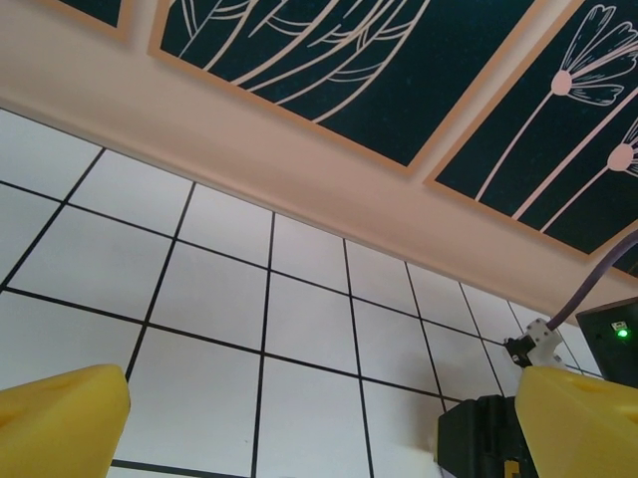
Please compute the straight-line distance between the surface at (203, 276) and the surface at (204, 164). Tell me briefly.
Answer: It comes to 0.171 metres.
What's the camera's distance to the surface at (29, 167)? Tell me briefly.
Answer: Roughly 0.360 metres.
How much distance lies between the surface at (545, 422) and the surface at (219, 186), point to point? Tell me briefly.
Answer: I'd say 0.440 metres.
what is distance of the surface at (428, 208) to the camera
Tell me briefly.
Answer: Depth: 0.538 metres.
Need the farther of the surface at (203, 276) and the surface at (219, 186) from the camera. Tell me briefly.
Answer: The surface at (219, 186) sits farther back.
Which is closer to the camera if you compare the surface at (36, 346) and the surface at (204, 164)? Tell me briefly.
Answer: The surface at (36, 346) is nearer the lens.
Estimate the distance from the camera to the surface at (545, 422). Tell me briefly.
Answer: 0.079 metres from the camera.
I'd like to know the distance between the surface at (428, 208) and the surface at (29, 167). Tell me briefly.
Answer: 0.454 metres or so.
